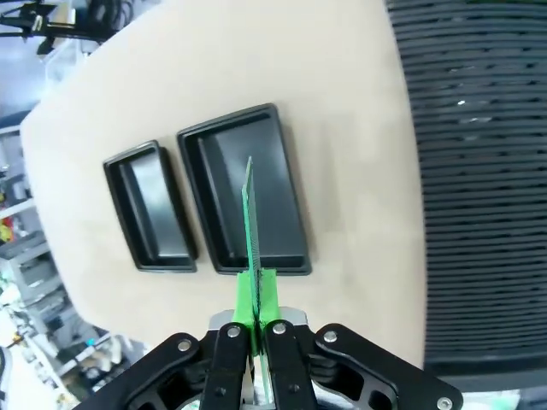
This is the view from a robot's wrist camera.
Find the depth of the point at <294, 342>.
9.7 centimetres

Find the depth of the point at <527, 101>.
20.0 centimetres

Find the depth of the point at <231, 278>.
43.2 centimetres

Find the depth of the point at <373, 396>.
8.2 centimetres

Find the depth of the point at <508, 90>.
20.4 centimetres

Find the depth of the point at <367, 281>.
34.2 centimetres

